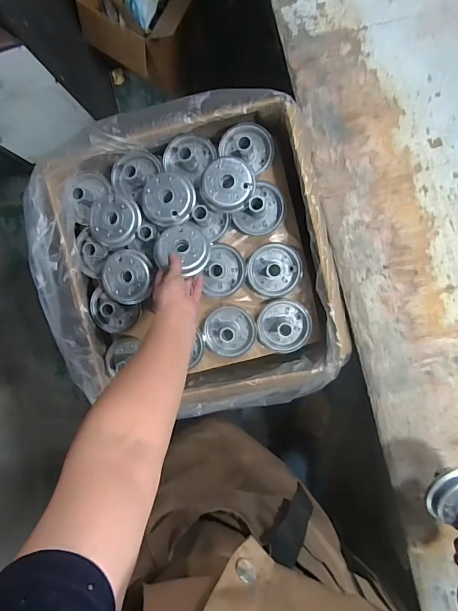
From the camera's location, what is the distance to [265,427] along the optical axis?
1255 mm

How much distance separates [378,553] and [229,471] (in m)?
0.778

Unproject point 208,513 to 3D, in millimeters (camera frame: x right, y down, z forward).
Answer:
(-22, 228, 423)

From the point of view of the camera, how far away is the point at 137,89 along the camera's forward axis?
1.446 metres

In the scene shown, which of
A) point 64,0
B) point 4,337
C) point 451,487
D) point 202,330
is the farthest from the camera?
point 4,337

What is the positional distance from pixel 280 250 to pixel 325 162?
0.531ft

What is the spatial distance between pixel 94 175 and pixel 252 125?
0.298 meters

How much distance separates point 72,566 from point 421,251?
0.616m

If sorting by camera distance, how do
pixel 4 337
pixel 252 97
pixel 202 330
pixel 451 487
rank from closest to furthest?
pixel 451 487 → pixel 252 97 → pixel 202 330 → pixel 4 337

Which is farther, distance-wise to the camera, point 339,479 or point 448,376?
point 339,479

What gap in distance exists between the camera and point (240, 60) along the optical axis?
151.5cm

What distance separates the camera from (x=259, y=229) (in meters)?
0.689

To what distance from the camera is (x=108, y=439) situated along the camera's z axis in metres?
0.327

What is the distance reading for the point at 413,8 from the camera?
642mm

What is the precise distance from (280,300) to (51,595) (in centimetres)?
54.6

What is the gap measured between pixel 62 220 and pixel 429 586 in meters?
0.866

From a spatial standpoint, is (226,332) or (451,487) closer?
(451,487)

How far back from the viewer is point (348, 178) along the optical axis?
0.641 metres

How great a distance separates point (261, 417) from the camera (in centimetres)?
125.8

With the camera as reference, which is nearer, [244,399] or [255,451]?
[244,399]

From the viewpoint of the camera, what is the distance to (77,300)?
653mm

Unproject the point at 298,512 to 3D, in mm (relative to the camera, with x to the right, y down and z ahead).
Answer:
(83, 246, 460)

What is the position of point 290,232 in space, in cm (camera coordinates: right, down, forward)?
(11.1, -13.2, 70.0)
